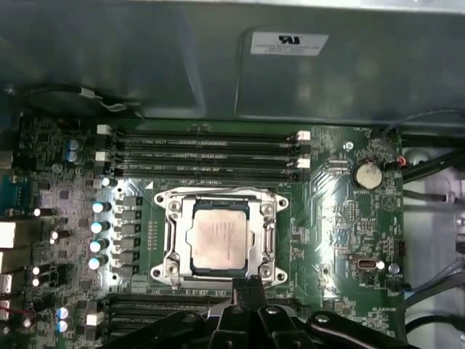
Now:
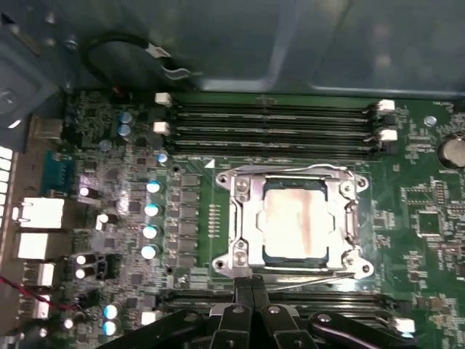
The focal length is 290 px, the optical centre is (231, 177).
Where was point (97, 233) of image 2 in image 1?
[52, 246]
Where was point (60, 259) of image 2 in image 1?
[19, 270]
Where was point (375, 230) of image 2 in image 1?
[292, 244]
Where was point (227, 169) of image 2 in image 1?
[164, 190]
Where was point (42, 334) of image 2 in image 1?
[5, 332]
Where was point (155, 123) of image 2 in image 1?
[96, 153]
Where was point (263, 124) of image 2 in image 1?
[196, 150]
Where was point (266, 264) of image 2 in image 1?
[194, 273]
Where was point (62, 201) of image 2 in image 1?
[13, 224]
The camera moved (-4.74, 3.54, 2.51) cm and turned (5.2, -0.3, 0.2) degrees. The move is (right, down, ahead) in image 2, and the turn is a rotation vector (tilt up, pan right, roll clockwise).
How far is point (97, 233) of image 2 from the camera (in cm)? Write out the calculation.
Match in image 1: (52, 246)
Lens distortion: small
Without the rotation = (52, 246) rotated by (-5.2, 0.3, -0.2) degrees = (50, 275)
Disparity in x = 50 - 97 = -47 px
Pixels from centre = 50 - 231 = -181 px
Depth = (focal length × move right - pixels from centre × move ahead) / disparity = (290 × (-4.74) - (-181) × 2.51) / (-47) = (-1374.6 - (-454.31)) / (-47) = -920.29 / (-47) = 19.6 cm
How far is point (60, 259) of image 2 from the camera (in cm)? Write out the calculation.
Match in image 1: (19, 270)
Lens distortion: small
Without the rotation = (19, 270) rotated by (-5.2, 0.3, -0.2) degrees = (14, 300)
Disparity in x = 14 - 60 = -46 px
Pixels from centre = 14 - 231 = -217 px
Depth = (focal length × move right - pixels from centre × move ahead) / disparity = (290 × (-4.74) - (-217) × 2.51) / (-46) = (-1374.6 - (-544.67)) / (-46) = -829.93 / (-46) = 18.0 cm
